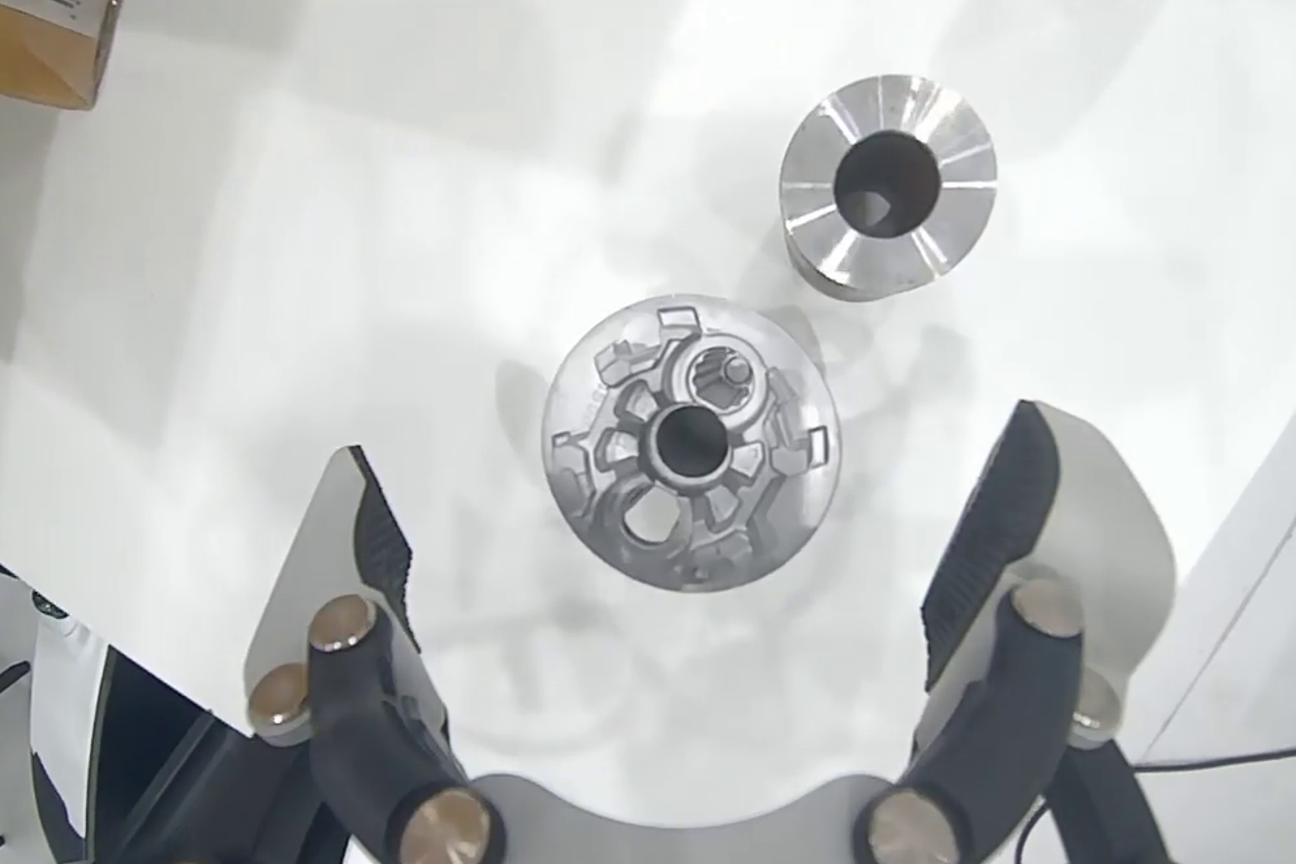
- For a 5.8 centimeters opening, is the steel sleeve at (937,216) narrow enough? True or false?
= true
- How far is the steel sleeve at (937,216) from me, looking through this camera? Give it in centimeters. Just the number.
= 10.7
